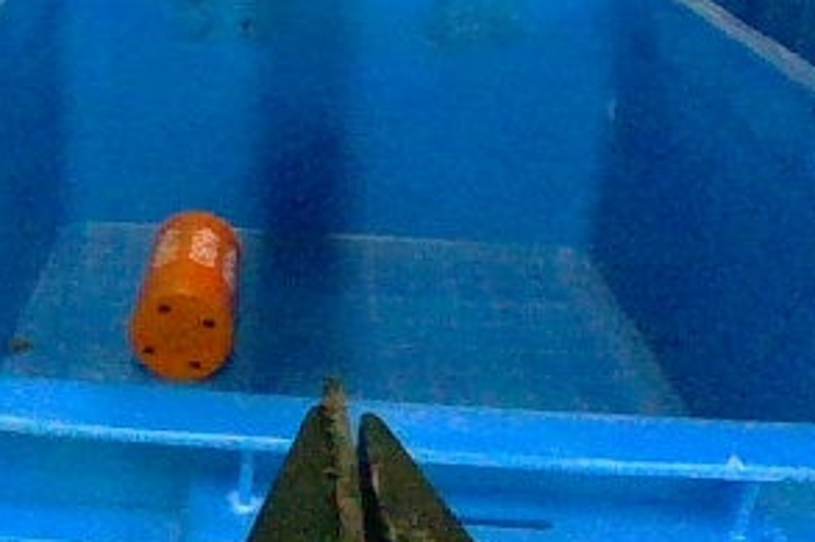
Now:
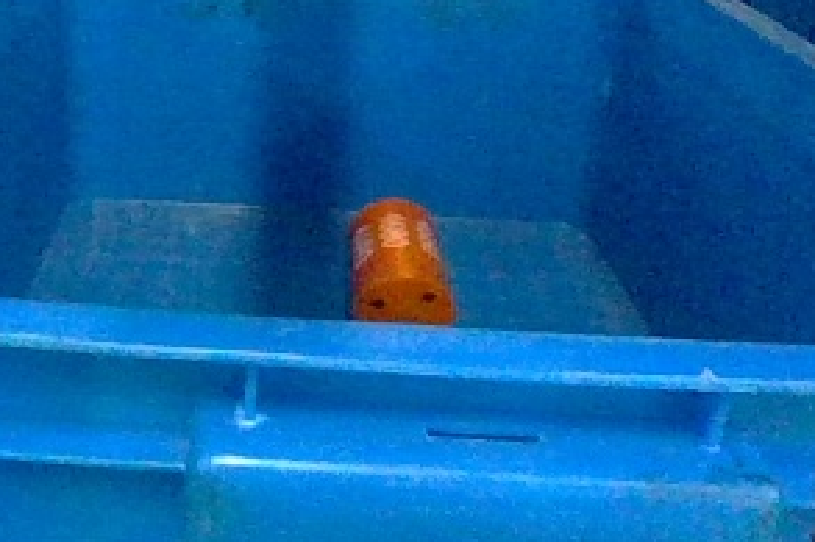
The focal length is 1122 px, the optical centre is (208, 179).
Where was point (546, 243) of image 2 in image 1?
[549, 268]
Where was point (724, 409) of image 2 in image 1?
[751, 498]
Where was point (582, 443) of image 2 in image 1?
[599, 530]
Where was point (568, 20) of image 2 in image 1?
[572, 42]
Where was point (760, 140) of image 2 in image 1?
[772, 173]
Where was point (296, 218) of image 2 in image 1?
[294, 242]
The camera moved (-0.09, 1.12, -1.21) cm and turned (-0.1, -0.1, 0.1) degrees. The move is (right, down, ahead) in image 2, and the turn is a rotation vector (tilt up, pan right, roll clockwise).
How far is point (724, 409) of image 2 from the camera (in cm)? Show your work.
Match in image 1: (751, 498)
Lens distortion: small
Corrected for the turn = (751, 498) rotated by (0.1, 0.1, -0.1) degrees = (754, 495)
Shift in y = 495 - 409 = 86 px
Pixels from centre = 495 - 179 = 316 px
Depth = (focal length · move down - pixels from centre · move ahead) / shift = (1122 · 1.12 - 316 · (-1.21)) / 86 = (1256.64 - (-382.36)) / 86 = 1639 / 86 = 19.1 cm
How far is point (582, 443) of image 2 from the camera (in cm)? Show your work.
Match in image 1: (599, 530)
Lens distortion: small
Corrected for the turn = (599, 530) rotated by (0.1, 0.1, -0.1) degrees = (602, 527)
Shift in y = 527 - 443 = 84 px
Pixels from centre = 527 - 179 = 348 px
Depth = (focal length · move down - pixels from centre · move ahead) / shift = (1122 · 1.12 - 348 · (-1.21)) / 84 = (1256.64 - (-421.08)) / 84 = 1677.72 / 84 = 20.0 cm
